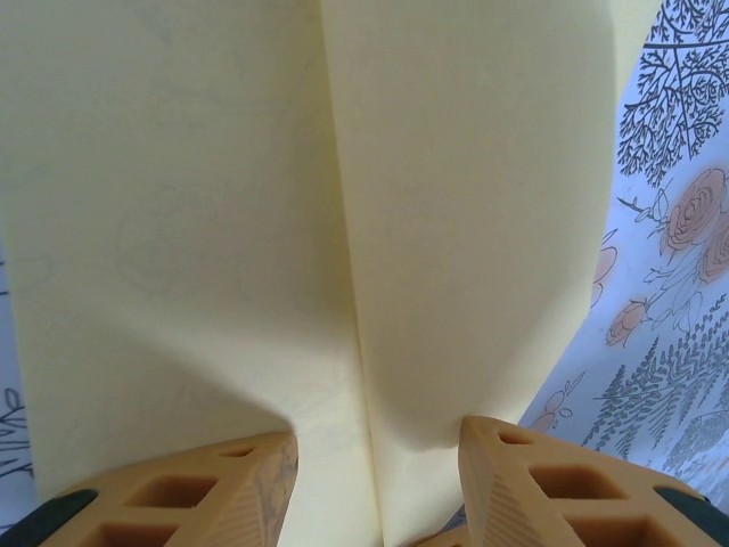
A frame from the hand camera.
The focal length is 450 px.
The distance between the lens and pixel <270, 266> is 0.071 meters.
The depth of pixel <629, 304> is 0.142 meters.
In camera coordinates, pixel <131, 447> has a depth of 0.074 meters.
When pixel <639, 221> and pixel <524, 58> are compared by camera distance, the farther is pixel <639, 221>.
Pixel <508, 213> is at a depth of 0.090 meters.
